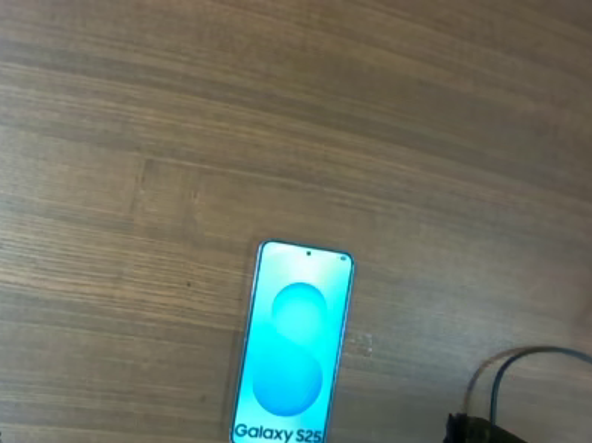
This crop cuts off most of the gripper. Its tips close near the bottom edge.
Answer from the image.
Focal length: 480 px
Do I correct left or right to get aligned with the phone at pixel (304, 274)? Right.
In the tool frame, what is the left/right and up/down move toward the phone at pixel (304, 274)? Right 5.2 cm and down 8.0 cm.
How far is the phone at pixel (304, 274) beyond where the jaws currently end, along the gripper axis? 23.2 cm.
